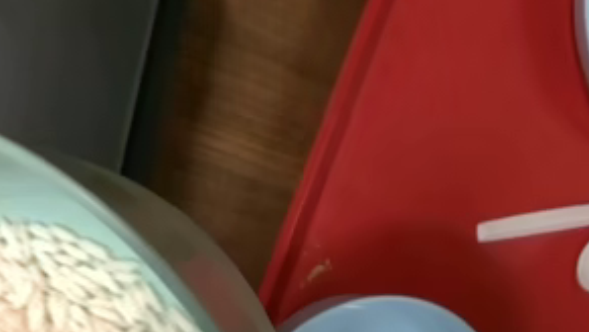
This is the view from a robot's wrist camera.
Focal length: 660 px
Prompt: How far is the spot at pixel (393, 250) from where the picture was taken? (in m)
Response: 0.31 m

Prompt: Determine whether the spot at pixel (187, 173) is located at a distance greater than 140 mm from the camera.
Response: Yes

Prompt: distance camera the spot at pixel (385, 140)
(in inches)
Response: 12 in

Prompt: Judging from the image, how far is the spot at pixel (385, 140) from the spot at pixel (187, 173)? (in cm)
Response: 9 cm

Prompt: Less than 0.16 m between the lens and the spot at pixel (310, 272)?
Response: No

